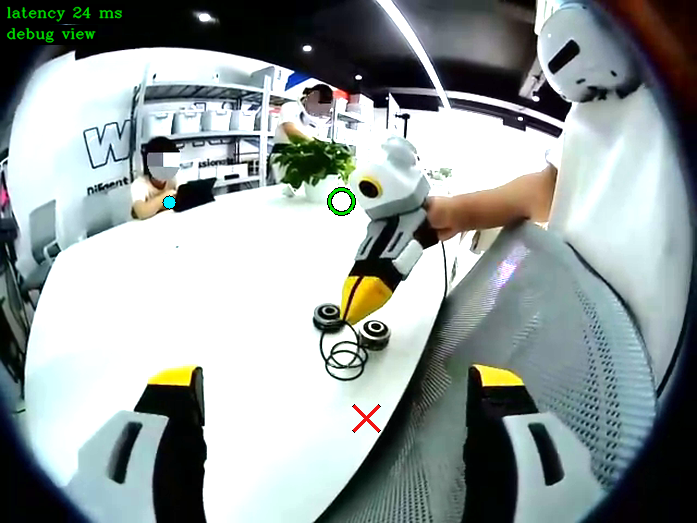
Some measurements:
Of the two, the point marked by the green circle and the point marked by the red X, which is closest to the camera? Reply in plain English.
It looks like the point marked by the red X is nearer.
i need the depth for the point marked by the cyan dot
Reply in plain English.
That's 84.7 cm.
